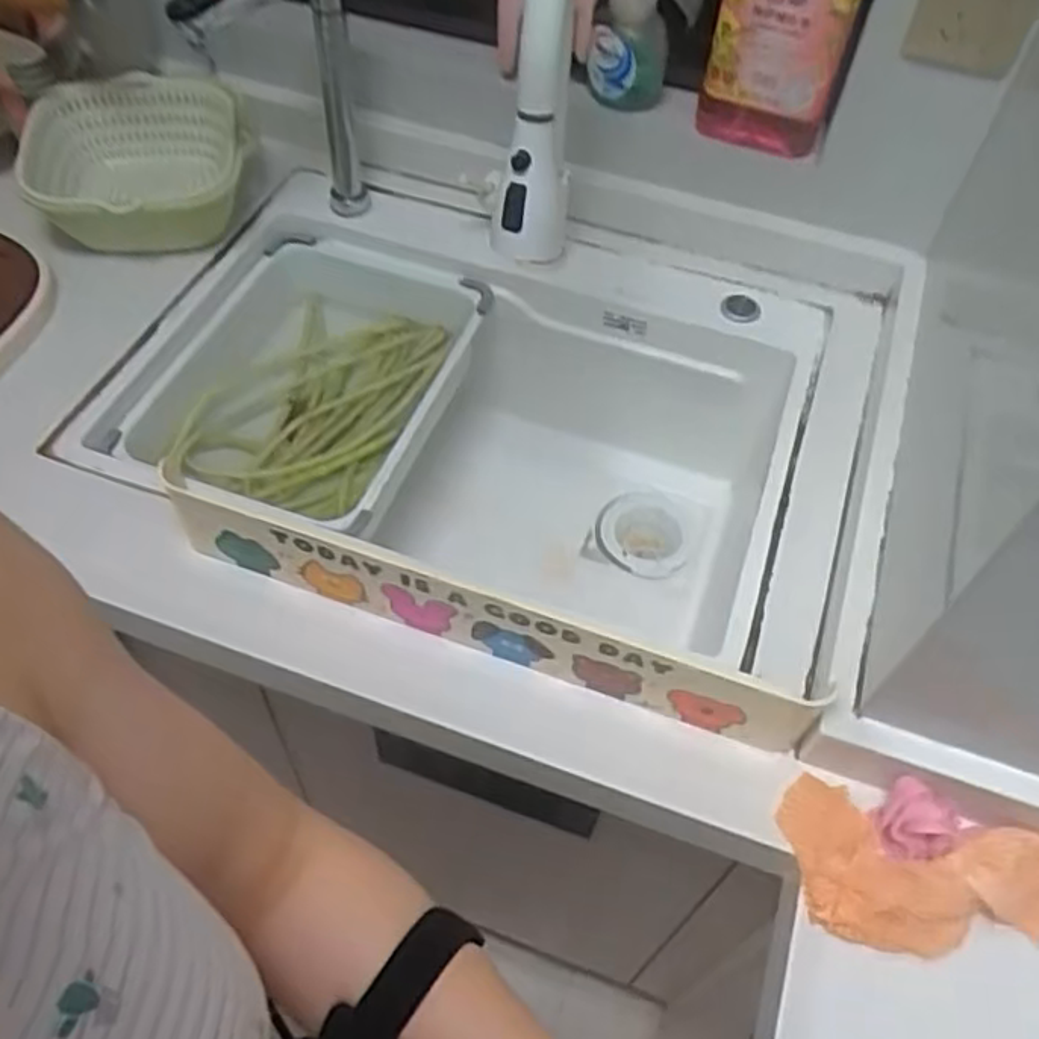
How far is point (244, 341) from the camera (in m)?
0.83
